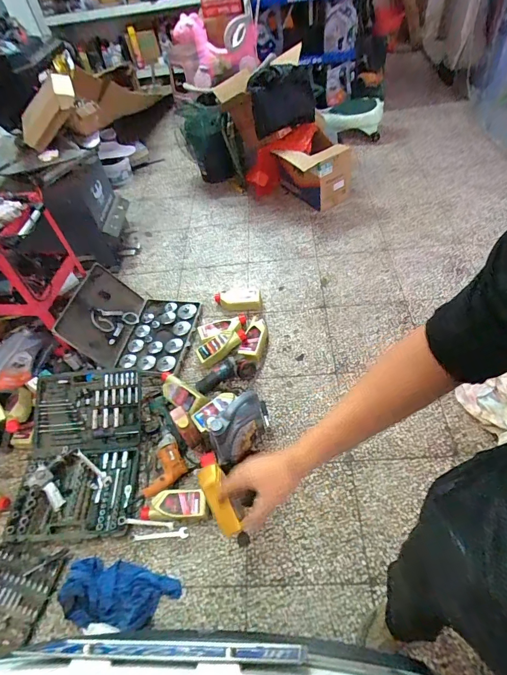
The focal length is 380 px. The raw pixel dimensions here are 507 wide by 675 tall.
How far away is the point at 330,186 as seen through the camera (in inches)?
89.53

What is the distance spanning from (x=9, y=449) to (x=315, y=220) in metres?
1.992

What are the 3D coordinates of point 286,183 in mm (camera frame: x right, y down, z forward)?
(219, -1010, 2508)

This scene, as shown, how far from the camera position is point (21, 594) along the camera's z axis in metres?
1.275

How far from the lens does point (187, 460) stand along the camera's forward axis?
58.37 inches

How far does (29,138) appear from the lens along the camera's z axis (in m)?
1.835

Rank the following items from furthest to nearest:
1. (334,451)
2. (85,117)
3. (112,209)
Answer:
(112,209)
(85,117)
(334,451)

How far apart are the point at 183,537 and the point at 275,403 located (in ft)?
2.000

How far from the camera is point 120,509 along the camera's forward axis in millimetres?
1387

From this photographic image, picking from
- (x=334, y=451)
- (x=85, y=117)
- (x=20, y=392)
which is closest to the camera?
(x=334, y=451)

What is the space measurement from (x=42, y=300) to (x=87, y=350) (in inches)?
11.76

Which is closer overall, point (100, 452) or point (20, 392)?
point (100, 452)

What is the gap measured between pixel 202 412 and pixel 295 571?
2.148ft

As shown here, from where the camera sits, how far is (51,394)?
1.630 meters

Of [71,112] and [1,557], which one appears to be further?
[71,112]

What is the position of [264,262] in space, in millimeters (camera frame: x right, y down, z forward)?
(66, -431, 2194)

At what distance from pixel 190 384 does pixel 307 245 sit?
1068 mm

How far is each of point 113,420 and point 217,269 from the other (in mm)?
1038

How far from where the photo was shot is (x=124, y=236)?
7.764ft

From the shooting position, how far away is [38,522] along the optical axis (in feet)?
4.550

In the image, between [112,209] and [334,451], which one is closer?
[334,451]

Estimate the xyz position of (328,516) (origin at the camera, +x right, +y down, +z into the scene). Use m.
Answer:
(0.261, 0.619, 1.327)

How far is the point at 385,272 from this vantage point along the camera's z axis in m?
2.019
